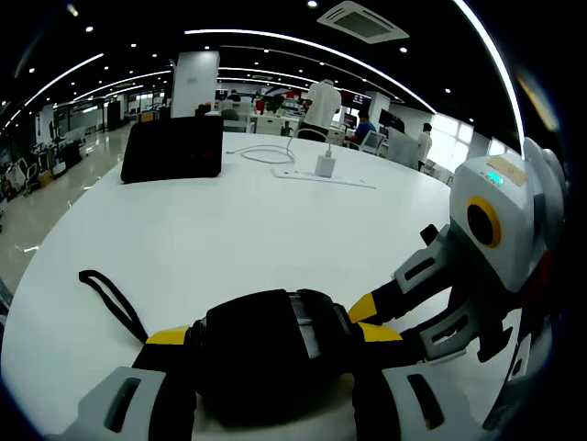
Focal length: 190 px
| the black tape measure at (266, 354) / pixel (444, 197) distance | 1.08 m |
| pixel (173, 107) camera depth | 3.79 m |
| farther target (the black tape measure at (266, 354), pixel (366, 87)) | Pixel (366, 87) |
| Euclidean pixel (262, 123)–pixel (366, 87) | 4.89 m |
| closer one (pixel (262, 123), pixel (386, 97)) | Pixel (262, 123) |
| d_depth(pixel (412, 129), pixel (444, 197)) | 3.97 m |
| pixel (373, 223) range from camera | 0.32 m |
